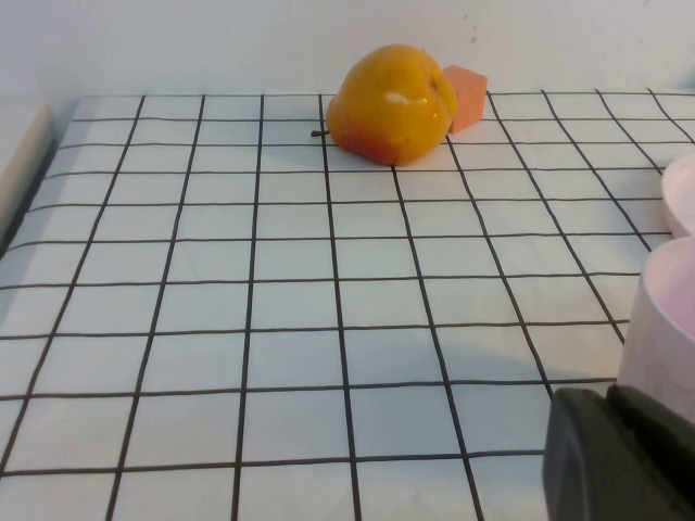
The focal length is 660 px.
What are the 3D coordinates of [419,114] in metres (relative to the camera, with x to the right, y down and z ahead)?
(0.047, -0.104, 0.449)

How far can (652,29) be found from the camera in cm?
57.4

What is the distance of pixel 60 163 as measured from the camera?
1.546 feet

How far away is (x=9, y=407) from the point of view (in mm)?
304

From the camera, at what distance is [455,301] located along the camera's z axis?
0.373 m

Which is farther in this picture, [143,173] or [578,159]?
[578,159]

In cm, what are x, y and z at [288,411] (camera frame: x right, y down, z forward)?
(-2.9, 6.8, 30.8)

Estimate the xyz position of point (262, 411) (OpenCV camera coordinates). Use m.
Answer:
(-0.041, 0.067, 0.308)

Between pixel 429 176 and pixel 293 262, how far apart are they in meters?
0.138

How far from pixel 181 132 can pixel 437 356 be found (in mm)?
289

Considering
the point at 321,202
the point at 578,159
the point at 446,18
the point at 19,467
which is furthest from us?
the point at 446,18

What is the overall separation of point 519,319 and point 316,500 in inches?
6.09

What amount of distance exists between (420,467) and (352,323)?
93 mm

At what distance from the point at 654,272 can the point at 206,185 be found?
0.296m

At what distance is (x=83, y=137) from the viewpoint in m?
0.502

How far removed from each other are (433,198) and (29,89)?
351 millimetres

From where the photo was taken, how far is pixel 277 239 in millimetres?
412

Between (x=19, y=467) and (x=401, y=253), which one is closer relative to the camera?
(x=19, y=467)

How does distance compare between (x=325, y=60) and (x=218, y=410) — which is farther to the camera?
(x=325, y=60)

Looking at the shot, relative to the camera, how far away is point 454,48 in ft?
1.855

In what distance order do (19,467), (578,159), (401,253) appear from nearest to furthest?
(19,467), (401,253), (578,159)

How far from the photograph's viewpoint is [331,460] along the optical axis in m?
0.289

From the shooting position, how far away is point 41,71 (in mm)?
543
